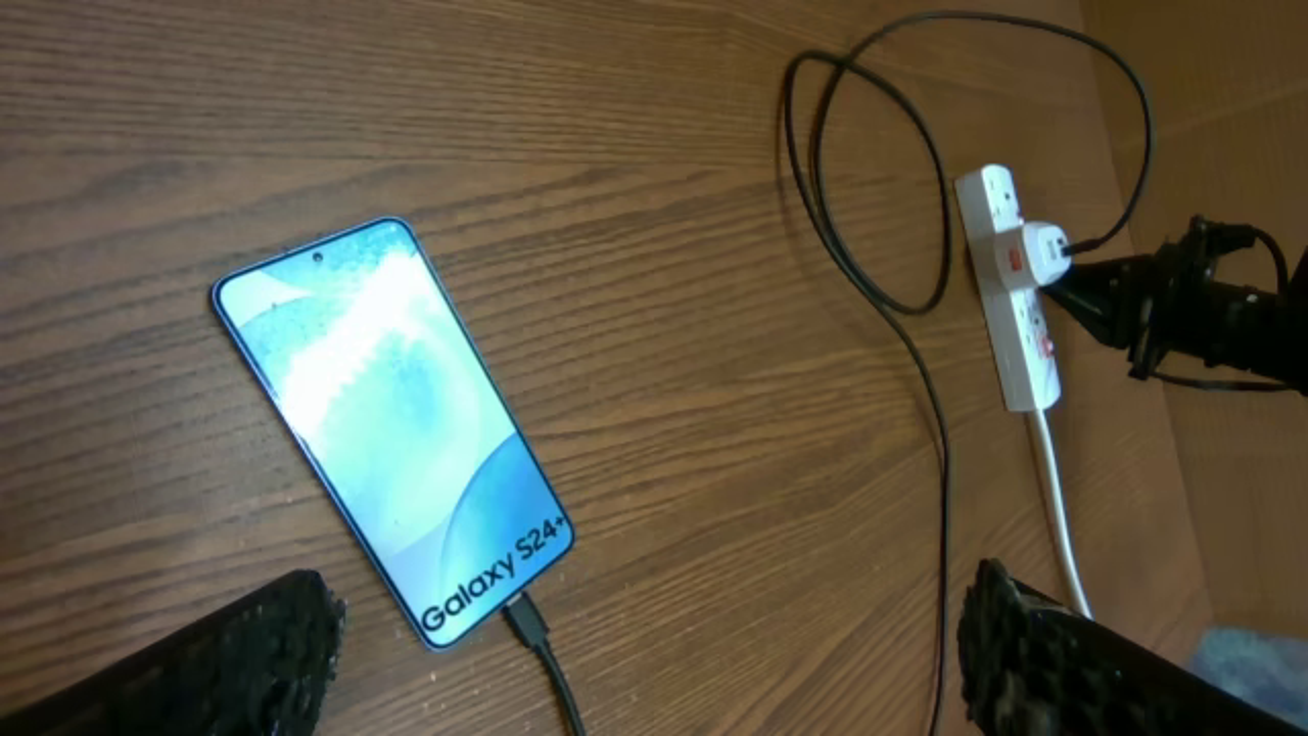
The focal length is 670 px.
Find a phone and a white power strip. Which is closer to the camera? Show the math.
Phone: pixel (338, 315), depth: about 24.7 cm
White power strip: pixel (1014, 246), depth: about 51.8 cm
Compare the depths: 24.7 < 51.8
Closer: phone
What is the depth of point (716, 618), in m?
0.345
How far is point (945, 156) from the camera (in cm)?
55.5
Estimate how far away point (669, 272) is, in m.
0.356
